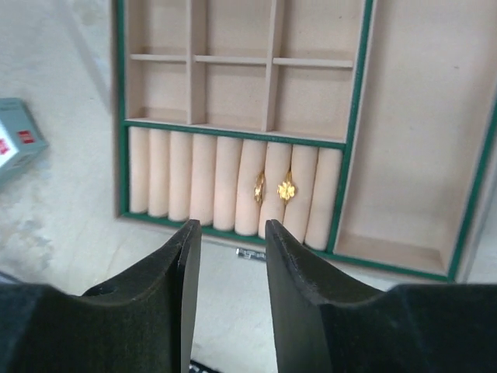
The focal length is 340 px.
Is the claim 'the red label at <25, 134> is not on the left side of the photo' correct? no
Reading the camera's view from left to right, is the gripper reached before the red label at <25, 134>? no
